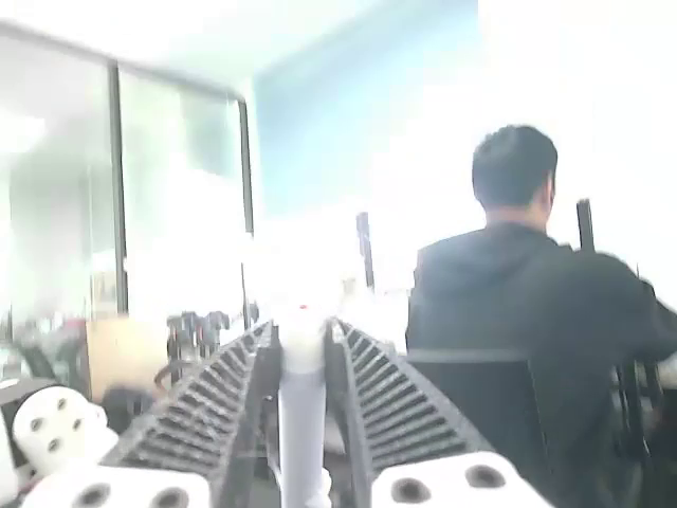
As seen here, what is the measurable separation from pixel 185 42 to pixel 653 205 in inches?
107.37

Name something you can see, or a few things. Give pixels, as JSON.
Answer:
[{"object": "white pen", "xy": [304, 406]}]

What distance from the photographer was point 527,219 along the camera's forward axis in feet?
2.981

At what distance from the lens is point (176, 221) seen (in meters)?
3.090

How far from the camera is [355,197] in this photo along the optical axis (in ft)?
9.314

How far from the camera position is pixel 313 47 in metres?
3.186

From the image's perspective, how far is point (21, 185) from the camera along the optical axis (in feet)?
8.524

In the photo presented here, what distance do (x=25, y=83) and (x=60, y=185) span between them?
0.603 meters

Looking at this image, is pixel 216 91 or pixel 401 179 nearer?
pixel 401 179

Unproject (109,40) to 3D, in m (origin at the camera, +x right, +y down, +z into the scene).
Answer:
(-1.361, -1.261, 2.944)

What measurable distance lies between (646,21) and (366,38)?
1501mm

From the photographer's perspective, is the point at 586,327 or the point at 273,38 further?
the point at 273,38

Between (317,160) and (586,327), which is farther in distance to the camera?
(317,160)

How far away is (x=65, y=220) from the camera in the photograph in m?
2.700

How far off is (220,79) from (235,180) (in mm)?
711

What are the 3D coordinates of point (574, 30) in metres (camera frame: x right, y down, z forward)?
(1.026, -0.919, 2.040)

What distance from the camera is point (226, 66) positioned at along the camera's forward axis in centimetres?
328.1

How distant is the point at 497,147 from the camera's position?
0.925 metres
